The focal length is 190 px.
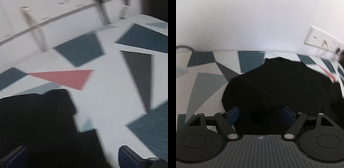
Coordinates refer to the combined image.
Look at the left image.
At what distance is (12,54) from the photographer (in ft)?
1.33

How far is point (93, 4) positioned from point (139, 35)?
136mm

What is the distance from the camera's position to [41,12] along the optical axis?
0.39 meters

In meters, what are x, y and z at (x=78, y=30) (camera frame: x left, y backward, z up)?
(0.013, -0.453, 0.129)

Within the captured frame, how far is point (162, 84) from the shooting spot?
0.865 ft

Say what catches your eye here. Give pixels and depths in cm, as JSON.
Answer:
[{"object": "white socket strip", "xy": [45, 14], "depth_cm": 39.5}]

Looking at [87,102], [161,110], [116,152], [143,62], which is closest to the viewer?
[116,152]

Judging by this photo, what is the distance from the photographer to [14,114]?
273mm

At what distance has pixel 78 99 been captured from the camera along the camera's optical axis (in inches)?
10.93

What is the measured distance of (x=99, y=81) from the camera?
0.982 feet

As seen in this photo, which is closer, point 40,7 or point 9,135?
point 9,135

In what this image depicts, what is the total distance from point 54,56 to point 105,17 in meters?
0.17

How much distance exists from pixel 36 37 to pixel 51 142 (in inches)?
11.12

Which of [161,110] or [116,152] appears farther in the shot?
[161,110]

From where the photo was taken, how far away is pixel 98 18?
18.18 inches

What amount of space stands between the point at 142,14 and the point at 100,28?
5.28 inches

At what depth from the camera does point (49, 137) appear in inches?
7.98

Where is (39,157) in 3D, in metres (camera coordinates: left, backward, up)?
(0.046, -0.184, -0.076)
